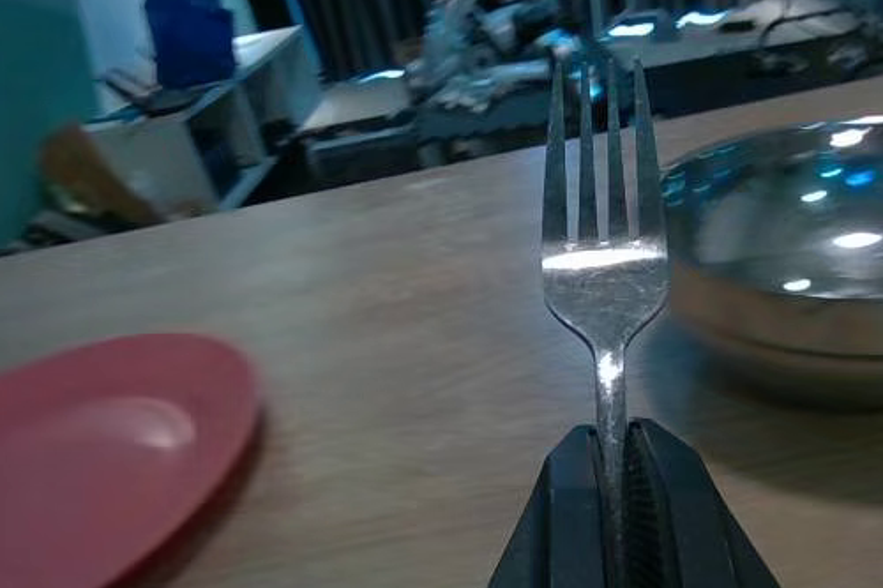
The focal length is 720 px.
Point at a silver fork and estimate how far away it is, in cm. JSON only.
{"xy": [603, 278], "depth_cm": 12.6}
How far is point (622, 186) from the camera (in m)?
0.14
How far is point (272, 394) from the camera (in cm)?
28.9
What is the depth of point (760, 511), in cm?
19.6
